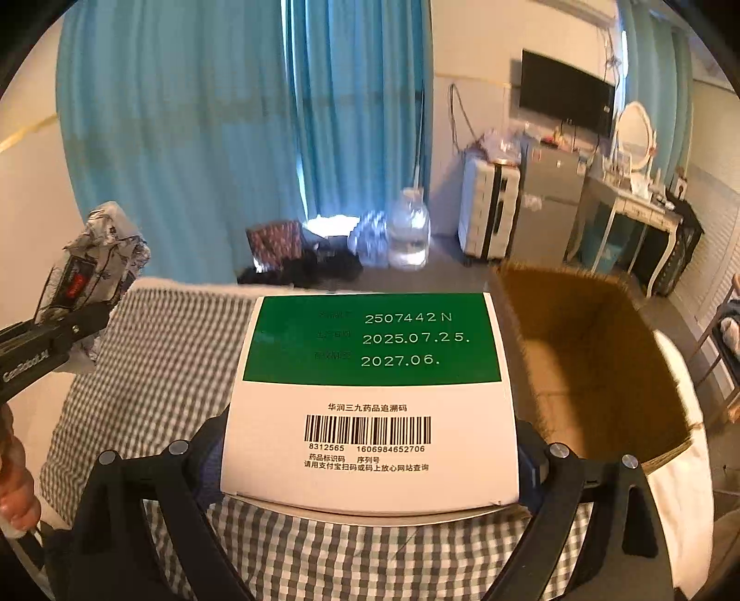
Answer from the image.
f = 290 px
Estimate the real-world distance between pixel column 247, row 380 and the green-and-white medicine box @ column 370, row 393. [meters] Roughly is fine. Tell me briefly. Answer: approx 0.04 meters
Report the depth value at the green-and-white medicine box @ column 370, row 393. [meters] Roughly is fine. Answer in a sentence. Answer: I'd say 0.08 meters.
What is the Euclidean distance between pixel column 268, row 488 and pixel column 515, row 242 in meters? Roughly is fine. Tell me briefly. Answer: Straight line: 1.78 meters.
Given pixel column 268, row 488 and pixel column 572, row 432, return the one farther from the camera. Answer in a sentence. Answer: The farther one is pixel column 572, row 432.
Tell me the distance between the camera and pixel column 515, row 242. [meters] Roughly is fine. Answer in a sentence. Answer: It's 1.53 meters away.
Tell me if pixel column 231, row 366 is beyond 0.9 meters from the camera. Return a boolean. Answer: false
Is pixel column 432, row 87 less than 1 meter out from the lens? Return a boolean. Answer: false
